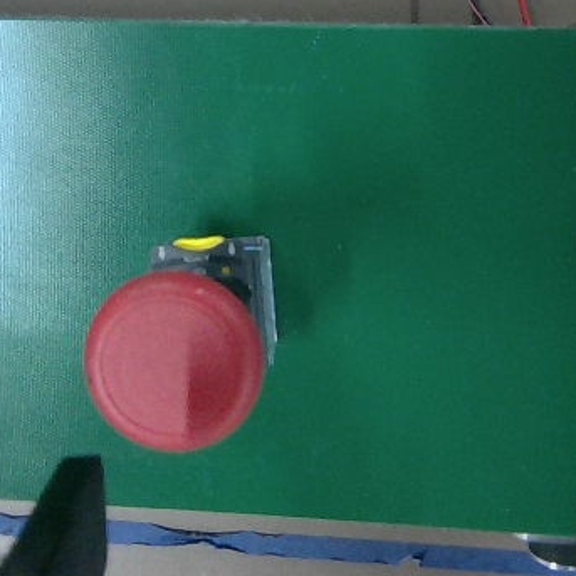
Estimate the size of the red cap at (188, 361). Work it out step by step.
Actual span ≈ 3.9 cm
Opposite edges: (84, 361), (264, 361)
Span in pixels = 264 - 84 = 180 px
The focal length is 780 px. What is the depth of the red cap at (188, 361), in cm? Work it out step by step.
Depth = focal length · actual span / span in pixels = 780 · 3.9 / 180 = 16.9 cm
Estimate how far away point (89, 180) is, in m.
0.231
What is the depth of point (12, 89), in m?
0.230
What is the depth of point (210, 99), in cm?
22.6
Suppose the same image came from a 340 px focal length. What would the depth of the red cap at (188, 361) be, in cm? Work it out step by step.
Depth = focal length · actual span / span in pixels = 340 · 3.9 / 180 = 7.4 cm
